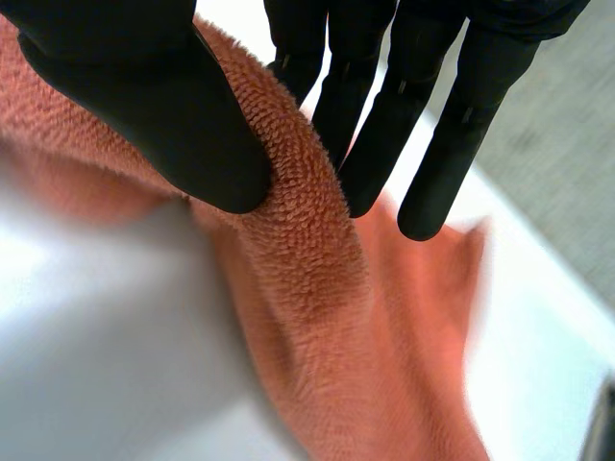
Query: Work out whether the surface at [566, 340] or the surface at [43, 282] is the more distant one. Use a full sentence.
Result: As for the surface at [566, 340] and the surface at [43, 282], the farther away is the surface at [566, 340].
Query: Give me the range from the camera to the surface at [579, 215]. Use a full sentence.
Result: The surface at [579, 215] has a depth from the camera of 0.497 metres.
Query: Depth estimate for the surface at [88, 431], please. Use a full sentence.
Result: In this image, the depth of the surface at [88, 431] is roughly 0.121 metres.
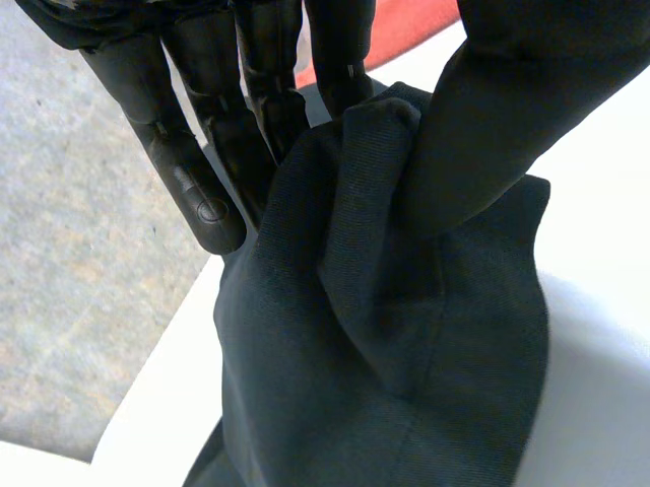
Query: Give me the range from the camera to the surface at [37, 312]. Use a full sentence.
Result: The surface at [37, 312] has a depth from the camera of 0.569 metres.
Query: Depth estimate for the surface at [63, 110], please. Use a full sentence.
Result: In this image, the depth of the surface at [63, 110] is roughly 0.561 metres.
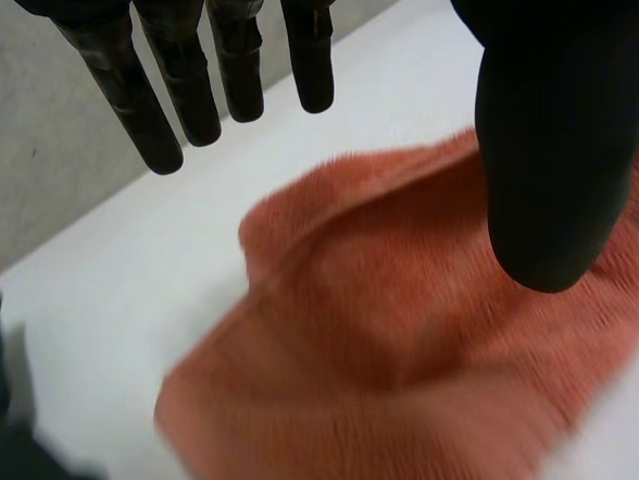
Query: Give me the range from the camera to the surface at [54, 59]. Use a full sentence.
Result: The surface at [54, 59] has a depth from the camera of 0.528 metres.
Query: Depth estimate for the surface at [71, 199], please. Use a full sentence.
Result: In this image, the depth of the surface at [71, 199] is roughly 0.577 metres.
